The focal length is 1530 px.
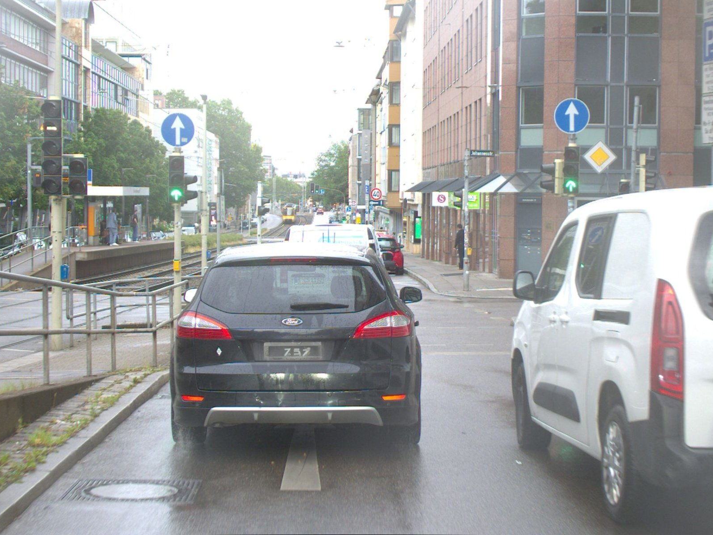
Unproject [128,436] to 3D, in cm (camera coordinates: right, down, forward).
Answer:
(-173, 127, 1156)

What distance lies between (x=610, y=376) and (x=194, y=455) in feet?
10.9

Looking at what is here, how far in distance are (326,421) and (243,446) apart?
586mm

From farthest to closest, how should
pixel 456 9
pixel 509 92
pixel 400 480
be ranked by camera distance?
pixel 456 9
pixel 509 92
pixel 400 480

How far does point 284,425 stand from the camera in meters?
9.93

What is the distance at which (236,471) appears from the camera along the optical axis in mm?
9947

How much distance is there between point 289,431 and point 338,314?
0.99m

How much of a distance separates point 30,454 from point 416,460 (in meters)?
2.57

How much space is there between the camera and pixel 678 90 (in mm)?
45359

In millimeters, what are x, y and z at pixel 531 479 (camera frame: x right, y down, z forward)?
(1126, 1351, 9847)

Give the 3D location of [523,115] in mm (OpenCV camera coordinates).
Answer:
(5114, -4599, 46694)

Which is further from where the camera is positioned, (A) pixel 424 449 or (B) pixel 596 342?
(A) pixel 424 449

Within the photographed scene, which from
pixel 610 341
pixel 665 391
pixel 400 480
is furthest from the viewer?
pixel 400 480

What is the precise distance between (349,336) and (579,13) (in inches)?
1447

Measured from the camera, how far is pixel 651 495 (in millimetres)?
7591

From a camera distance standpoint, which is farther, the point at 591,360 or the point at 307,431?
the point at 307,431

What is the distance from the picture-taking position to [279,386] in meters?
9.99

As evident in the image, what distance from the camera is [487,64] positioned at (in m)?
55.3

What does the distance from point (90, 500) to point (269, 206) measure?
116 ft

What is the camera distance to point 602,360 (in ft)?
28.8

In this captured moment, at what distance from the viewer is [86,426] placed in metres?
11.3

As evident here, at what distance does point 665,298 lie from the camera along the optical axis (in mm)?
7589

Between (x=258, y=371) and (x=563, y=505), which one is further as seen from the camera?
(x=258, y=371)
